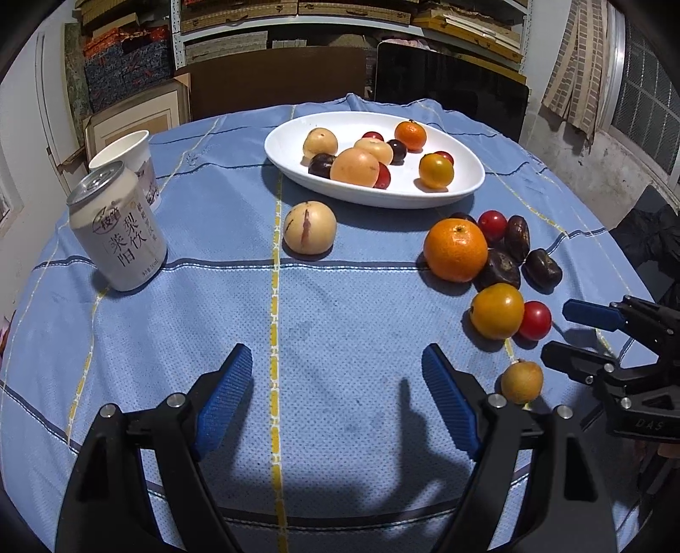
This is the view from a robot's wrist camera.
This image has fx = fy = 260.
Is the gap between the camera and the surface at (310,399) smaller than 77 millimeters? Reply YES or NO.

NO

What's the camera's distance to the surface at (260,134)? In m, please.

The surface at (260,134) sits about 0.359 meters away.

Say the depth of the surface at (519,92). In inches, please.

Depth: 36.5 inches.

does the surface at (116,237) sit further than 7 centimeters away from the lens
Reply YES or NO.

YES

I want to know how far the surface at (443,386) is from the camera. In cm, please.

That's 8.8 centimeters.

